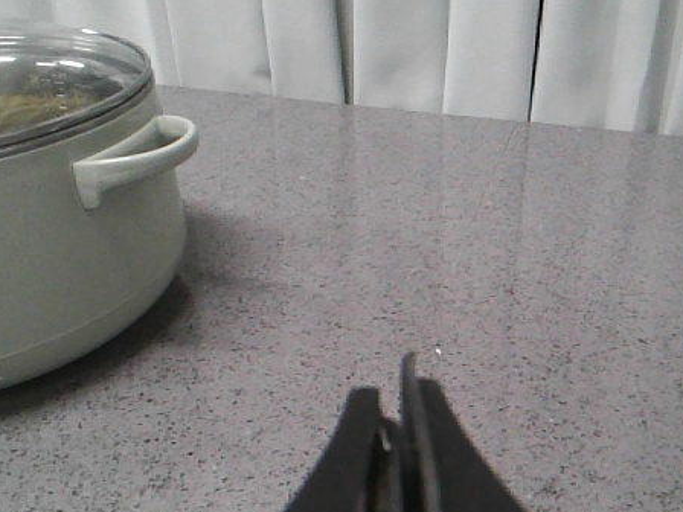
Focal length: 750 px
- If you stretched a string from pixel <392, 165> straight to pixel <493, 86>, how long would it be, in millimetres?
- Somewhere around 167 millimetres.
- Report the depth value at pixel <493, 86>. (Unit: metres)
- Approximately 0.75 metres.
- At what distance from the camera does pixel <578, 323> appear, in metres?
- Depth: 0.44 metres.
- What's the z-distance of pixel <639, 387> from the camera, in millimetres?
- Roughly 391 millimetres from the viewpoint.
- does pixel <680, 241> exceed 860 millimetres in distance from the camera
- no
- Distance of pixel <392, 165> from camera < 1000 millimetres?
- yes
